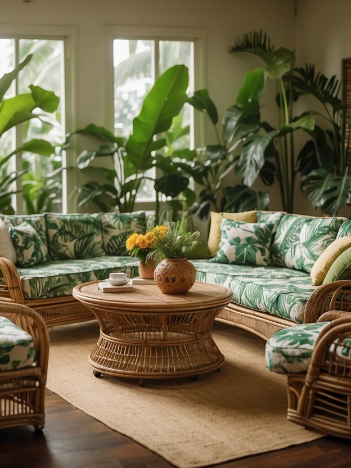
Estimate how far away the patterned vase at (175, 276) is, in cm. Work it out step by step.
Edges: (154, 276), (196, 276)
Physical size ~ 25.1 cm
Apparent size = 196 - 154 = 42 px
Focal length ~ 690 px
Distance = focal length * physical size / apparent size = 690 * 25.1 / 42 = 412.4 cm
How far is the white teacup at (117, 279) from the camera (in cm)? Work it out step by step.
Edges: (105, 280), (129, 279)
Physical size ~ 14.7 cm
Apparent size = sqrt((129 - 105)**2 + (280 - 279)**2) = 24 px
Distance = focal length * physical size / apparent size = 690 * 14.7 / 24 = 422.6 cm
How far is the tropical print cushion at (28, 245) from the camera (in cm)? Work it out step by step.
Edges: (24, 222), (35, 265)
Physical size ~ 33.6 cm
Apparent size = sqrt((35 - 24)**2 + (265 - 222)**2) = 44 px
Distance = focal length * physical size / apparent size = 690 * 33.6 / 44 = 526.9 cm
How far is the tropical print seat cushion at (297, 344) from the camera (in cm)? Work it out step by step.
Edges: (267, 368), (329, 322)
Physical size ~ 35.9 cm
Apparent size = sqrt((329 - 267)**2 + (368 - 322)**2) = 77 px
Distance = focal length * physical size / apparent size = 690 * 35.9 / 77 = 321.7 cm
